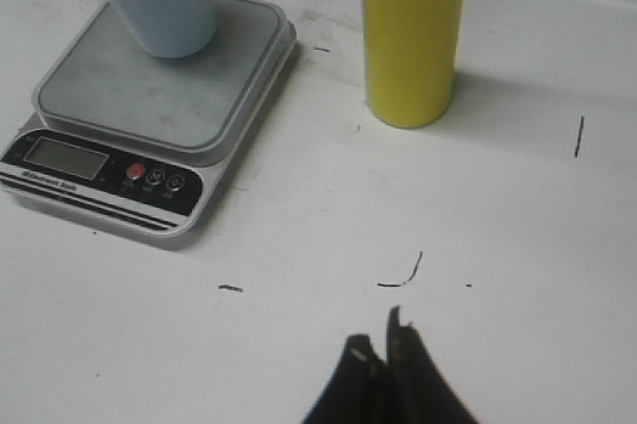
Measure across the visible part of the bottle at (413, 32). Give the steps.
True span: about 5.9 cm
Edge pixels: (364, 32), (457, 32)
Span in the image = 457 - 364 = 93 px
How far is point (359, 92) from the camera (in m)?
0.454
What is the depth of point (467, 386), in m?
0.338
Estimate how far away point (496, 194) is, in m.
0.405
